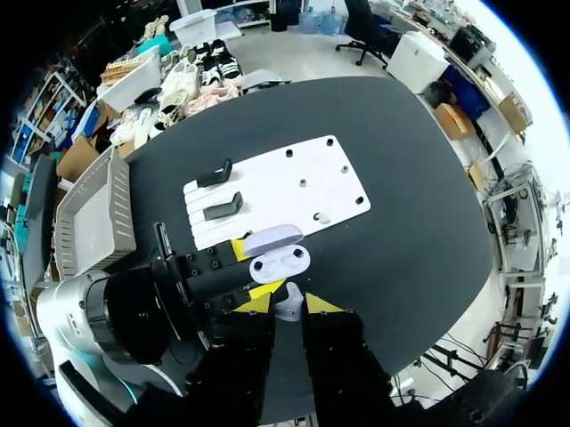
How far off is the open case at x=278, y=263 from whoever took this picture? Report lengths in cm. 14.7 cm
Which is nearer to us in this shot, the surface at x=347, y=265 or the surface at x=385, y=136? The surface at x=347, y=265
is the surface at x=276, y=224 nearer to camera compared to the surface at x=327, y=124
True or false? True
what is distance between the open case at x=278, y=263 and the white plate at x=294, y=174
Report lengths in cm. 19.8 cm
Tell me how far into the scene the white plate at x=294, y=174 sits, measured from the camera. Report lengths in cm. 30.8 cm
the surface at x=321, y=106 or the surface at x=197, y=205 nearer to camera The surface at x=197, y=205
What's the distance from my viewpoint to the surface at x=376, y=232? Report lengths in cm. 30.3 cm
